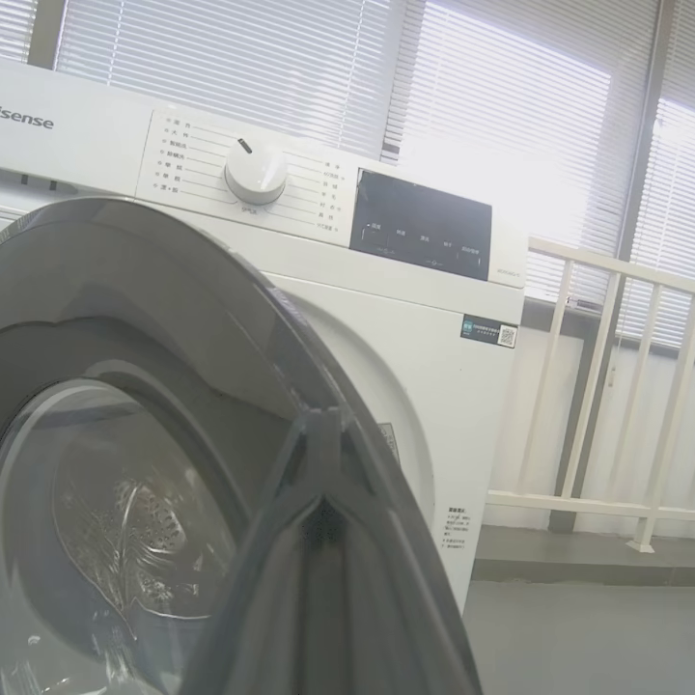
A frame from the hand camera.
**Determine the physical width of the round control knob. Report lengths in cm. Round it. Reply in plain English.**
Maybe 5 cm.

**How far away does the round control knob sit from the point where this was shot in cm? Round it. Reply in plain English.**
Roughly 40 cm.

